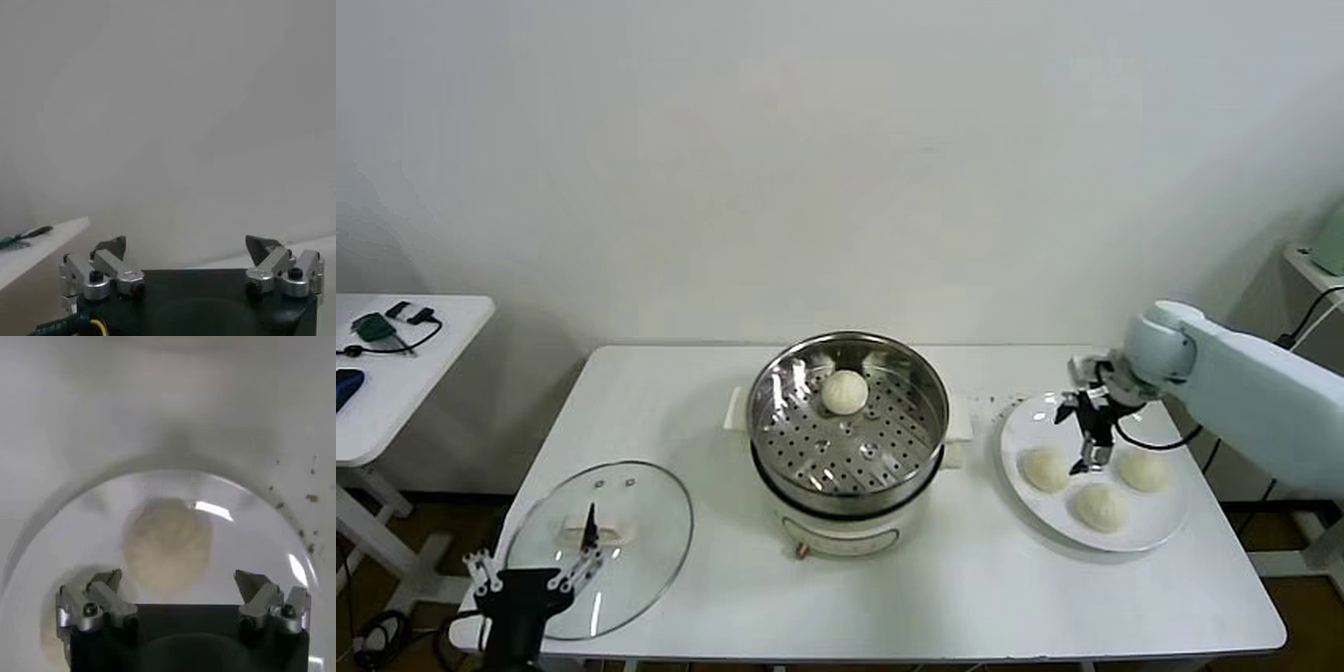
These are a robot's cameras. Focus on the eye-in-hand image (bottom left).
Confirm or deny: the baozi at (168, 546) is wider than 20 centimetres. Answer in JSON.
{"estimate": false}
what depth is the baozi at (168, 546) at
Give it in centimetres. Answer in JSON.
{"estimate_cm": 28.7}
